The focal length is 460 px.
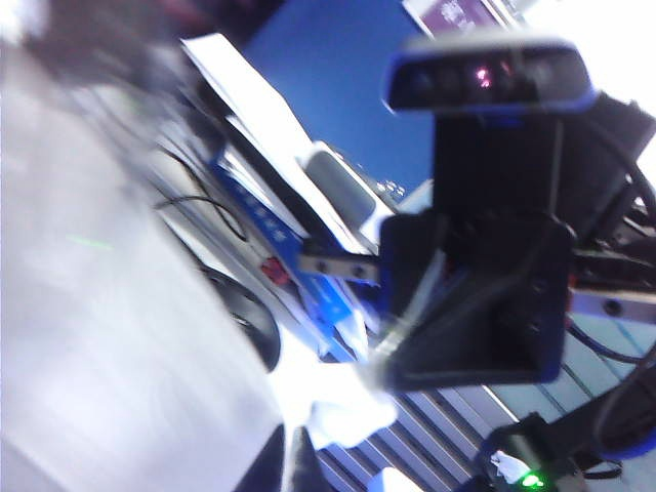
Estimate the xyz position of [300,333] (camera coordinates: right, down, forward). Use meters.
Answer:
(-0.040, 0.097, 0.522)

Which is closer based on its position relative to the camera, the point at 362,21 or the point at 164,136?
the point at 164,136

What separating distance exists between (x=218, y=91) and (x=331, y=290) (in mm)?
236

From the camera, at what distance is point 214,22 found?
582mm

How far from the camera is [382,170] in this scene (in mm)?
723

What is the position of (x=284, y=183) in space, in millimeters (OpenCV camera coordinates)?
(-55, -67, 492)

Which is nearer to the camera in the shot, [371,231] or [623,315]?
[623,315]

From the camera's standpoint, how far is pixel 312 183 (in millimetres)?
519

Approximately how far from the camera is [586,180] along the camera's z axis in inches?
9.14

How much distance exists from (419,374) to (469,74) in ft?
0.340

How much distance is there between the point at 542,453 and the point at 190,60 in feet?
1.631

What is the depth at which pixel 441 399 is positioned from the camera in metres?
0.887

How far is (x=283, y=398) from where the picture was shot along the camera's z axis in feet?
1.342

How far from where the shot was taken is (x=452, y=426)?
35.56 inches

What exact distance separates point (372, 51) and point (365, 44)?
14mm

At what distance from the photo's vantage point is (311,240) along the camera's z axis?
24.0 cm

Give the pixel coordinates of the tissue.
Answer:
(343, 411)

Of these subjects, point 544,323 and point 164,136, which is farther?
point 164,136
